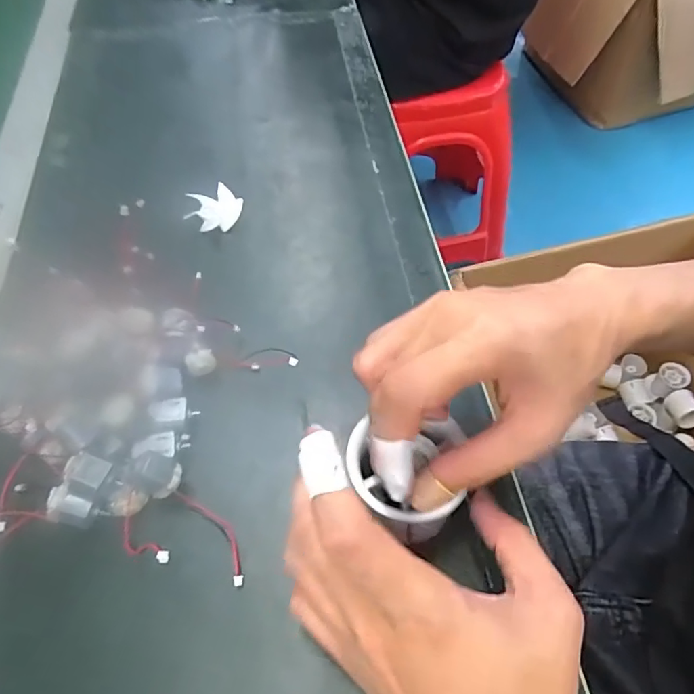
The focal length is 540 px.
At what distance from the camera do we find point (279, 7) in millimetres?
603

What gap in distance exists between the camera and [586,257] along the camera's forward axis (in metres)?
0.816

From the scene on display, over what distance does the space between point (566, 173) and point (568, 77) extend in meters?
0.318

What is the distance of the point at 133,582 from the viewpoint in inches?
10.50

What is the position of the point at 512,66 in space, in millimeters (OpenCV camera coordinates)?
(545, -926, 1733)

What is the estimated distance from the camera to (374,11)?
912 mm

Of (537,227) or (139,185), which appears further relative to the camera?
(537,227)

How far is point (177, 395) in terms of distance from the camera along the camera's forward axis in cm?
31.4

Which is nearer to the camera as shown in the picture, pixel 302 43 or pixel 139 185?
pixel 139 185

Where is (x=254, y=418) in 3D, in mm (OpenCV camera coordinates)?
(-54, 42, 319)

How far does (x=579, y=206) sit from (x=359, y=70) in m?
1.457

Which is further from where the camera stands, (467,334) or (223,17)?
(223,17)

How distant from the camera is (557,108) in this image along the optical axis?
1.697 meters

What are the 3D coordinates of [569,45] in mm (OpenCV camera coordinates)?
(619, -837, 1451)

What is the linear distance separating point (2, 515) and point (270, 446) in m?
0.133

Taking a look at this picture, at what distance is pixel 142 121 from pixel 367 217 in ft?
0.731

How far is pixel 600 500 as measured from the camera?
1.319 feet

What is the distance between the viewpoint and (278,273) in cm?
38.2

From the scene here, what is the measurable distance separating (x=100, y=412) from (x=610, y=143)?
6.034 ft

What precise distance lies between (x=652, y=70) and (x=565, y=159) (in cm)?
32.8

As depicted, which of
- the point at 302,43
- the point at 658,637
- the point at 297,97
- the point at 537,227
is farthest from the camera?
the point at 537,227

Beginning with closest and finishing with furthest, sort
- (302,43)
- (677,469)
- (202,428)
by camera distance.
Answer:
1. (202,428)
2. (677,469)
3. (302,43)

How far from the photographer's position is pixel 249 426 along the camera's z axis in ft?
1.038
